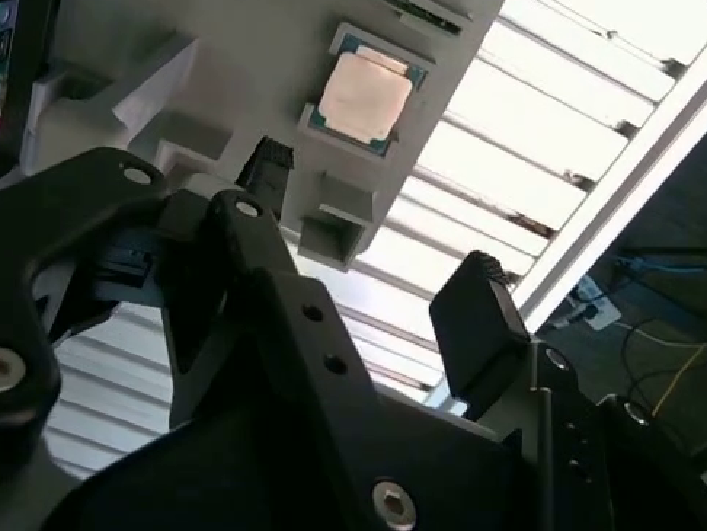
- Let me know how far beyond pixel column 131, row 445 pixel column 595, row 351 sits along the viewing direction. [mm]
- Approx. 982 mm.
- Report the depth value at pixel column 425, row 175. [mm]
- Approx. 362 mm.
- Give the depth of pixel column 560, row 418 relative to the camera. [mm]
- Approx. 98 mm.
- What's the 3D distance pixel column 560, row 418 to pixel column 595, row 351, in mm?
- Approx. 1524 mm.
